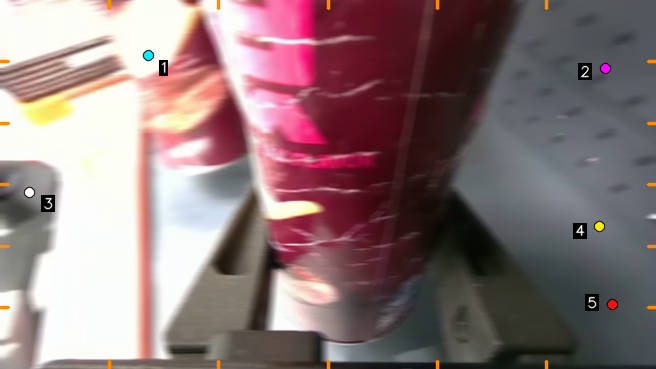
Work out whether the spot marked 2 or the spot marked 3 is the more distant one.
spot marked 3
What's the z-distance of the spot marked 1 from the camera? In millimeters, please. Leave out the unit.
168
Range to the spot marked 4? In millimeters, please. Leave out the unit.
211
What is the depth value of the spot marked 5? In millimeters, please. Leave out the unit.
182
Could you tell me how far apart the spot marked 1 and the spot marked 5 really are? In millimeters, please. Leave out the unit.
280
